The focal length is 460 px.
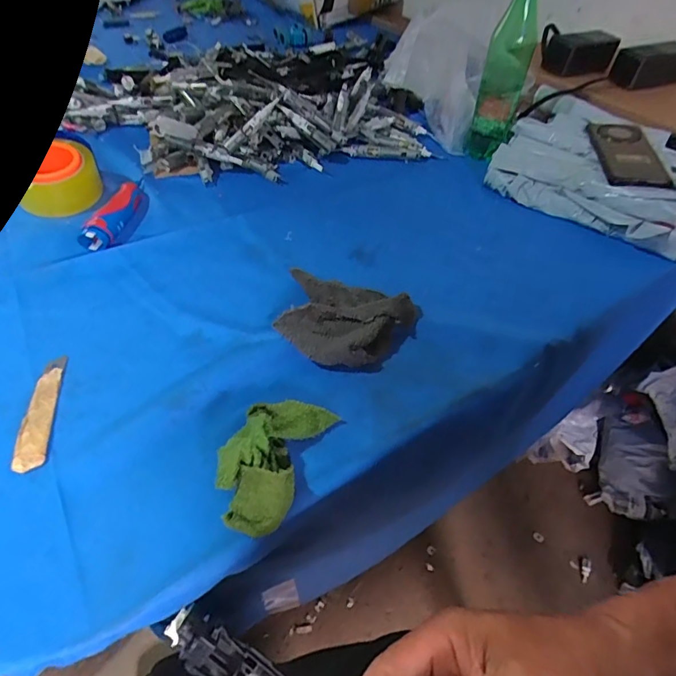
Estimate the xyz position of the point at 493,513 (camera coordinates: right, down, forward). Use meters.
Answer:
(0.340, 0.384, 0.997)

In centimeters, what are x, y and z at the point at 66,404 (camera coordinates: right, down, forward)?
(-23.4, 5.7, 39.3)

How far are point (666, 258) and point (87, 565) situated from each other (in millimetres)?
668

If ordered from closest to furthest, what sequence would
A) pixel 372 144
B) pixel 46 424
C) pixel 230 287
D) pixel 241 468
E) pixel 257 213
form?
pixel 241 468, pixel 46 424, pixel 230 287, pixel 257 213, pixel 372 144

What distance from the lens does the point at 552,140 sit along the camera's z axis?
25.57 inches

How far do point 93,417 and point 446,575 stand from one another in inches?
30.77

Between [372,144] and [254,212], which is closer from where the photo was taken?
[254,212]

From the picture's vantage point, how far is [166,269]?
1.706 ft

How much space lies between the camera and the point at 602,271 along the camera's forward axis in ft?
1.78

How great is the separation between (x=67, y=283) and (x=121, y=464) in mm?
242

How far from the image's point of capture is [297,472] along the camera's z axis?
0.36 m

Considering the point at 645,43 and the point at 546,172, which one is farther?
the point at 645,43

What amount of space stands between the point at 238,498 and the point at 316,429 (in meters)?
0.09

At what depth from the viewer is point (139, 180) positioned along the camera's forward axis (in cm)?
63.5

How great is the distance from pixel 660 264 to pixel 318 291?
1.391 ft

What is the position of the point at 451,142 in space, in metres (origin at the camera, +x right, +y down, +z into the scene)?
(0.179, -0.308, 0.721)

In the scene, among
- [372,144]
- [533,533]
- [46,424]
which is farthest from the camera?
[533,533]

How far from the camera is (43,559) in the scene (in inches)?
12.12

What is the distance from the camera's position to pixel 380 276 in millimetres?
526

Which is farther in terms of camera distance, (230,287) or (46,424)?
(230,287)

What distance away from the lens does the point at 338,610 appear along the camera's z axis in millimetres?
852

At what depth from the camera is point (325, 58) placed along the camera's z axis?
756mm

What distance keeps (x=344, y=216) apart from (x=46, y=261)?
348 mm
